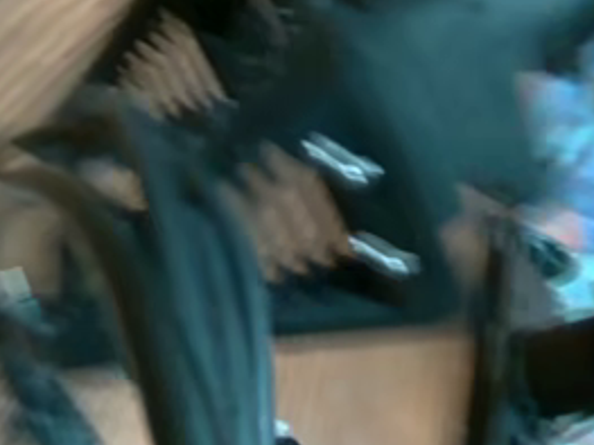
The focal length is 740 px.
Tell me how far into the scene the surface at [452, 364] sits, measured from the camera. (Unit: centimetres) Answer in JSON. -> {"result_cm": 49.4}
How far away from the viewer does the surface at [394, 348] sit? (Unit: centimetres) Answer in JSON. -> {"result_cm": 45.7}
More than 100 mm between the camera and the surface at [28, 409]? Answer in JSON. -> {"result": true}
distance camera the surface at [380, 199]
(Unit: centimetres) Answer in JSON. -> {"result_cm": 13.5}
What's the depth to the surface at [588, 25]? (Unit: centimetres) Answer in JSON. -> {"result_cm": 16.3}
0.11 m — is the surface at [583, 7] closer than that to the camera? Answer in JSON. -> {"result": false}
